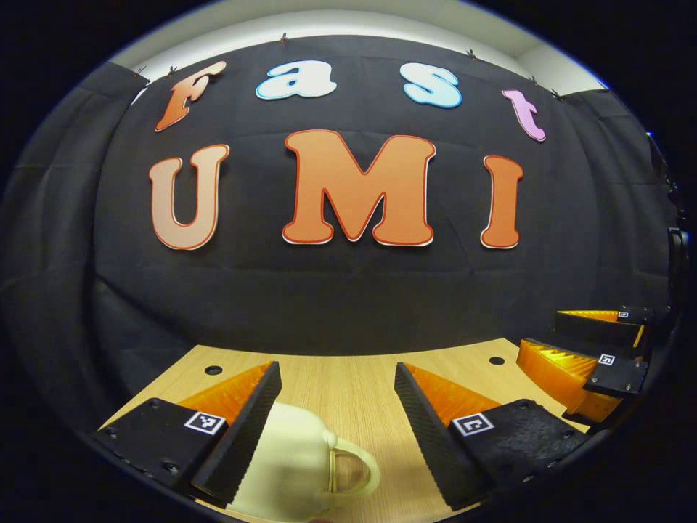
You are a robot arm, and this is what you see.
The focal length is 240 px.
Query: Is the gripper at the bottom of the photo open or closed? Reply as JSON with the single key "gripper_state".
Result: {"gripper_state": "open"}
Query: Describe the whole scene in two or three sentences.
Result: Two black and orange gripper fingers with square printed markers reach over a light wooden table, where a pale cup with a handle sits near the left finger. Behind the table hangs a dark curtain decorated with large colourful letters reading "Fast UMI". More black and orange gripper-like parts are visible at the right, and the wide lens leaves dark corners around the view.
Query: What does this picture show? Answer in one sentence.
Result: A fisheye view of a gripper over a wooden table with a pale yellow cup, in front of a black curtain with letters spelling "Fast UMI".
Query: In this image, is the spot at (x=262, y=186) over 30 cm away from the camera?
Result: Yes
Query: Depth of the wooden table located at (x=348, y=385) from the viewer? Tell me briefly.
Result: Somewhere near 52.3 cm.
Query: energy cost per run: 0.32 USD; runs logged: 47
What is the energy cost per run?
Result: The energy cost per run is 0.32 USD.
